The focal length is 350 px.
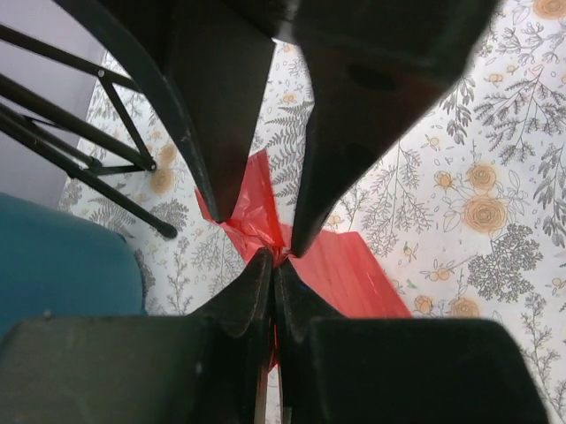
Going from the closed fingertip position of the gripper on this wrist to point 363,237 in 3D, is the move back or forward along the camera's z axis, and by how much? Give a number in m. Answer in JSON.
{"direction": "forward", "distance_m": 0.251}

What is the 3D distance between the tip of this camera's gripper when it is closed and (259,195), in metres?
0.031

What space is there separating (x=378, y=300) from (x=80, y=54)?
1.992 ft

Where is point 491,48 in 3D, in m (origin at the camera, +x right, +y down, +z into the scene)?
(0.253, -0.197, 0.403)

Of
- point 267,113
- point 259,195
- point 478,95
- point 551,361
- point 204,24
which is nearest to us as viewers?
point 204,24

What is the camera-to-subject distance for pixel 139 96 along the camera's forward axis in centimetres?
54.4

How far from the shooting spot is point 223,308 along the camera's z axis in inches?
3.26

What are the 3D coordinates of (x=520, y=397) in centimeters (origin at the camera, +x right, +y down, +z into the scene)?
(2.1, 1.6, 2.9)

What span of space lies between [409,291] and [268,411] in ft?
0.981

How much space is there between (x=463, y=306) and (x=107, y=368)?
395mm

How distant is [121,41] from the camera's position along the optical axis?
0.255 feet

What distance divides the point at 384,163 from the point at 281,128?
141 mm

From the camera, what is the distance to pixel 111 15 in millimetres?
68

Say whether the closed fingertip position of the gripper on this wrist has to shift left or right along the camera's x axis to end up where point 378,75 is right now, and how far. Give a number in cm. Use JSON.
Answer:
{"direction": "right", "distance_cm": 1.7}

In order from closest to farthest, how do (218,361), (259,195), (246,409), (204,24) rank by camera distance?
(218,361)
(246,409)
(204,24)
(259,195)

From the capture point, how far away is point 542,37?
0.389 metres

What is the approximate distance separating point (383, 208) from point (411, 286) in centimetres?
9.2

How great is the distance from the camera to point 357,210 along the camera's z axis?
1.340 feet

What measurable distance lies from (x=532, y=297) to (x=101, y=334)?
1.364 feet

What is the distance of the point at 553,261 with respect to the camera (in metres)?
0.341

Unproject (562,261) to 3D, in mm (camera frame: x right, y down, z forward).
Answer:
(283, 45, 339)

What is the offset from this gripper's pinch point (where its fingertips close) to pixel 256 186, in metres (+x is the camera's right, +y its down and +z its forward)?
(-0.008, -0.031, 0.016)

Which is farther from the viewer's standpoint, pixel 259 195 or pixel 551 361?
pixel 551 361

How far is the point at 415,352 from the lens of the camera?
0.032 meters

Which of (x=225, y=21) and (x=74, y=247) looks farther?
(x=74, y=247)

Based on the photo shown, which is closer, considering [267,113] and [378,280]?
[378,280]

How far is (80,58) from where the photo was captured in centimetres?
34.1
